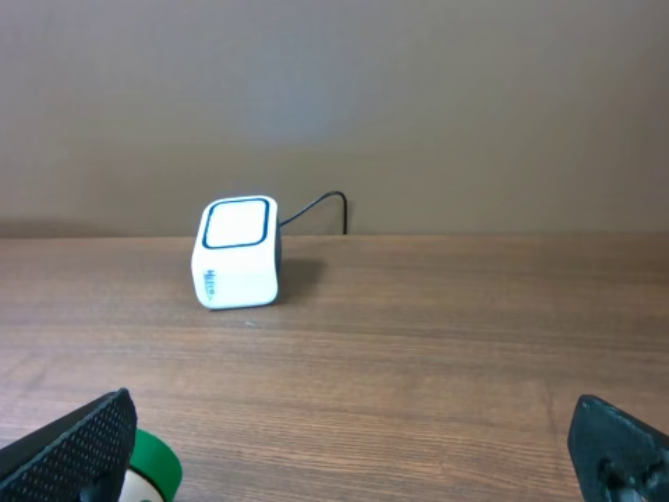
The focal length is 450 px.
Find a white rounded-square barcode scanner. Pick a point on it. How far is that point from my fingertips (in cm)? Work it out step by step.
Where the fingertips would meet: pixel (351, 415), depth ≈ 9.5 cm
White rounded-square barcode scanner: pixel (237, 251), depth ≈ 48.2 cm
Ahead = object depth - fingertip depth = 48.2 - 9.5 = 38.7 cm
Right of the fingertips ≈ -12.2 cm
Down from the fingertips ≈ -3.3 cm
Straight-line distance = sqrt(ahead^2 + right^2 + down^2) = sqrt(38.7^2 + (-12.2)^2 + (-3.3)^2) = 40.7 cm
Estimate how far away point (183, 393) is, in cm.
37.8
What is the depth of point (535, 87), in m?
0.523
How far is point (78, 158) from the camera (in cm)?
67.6
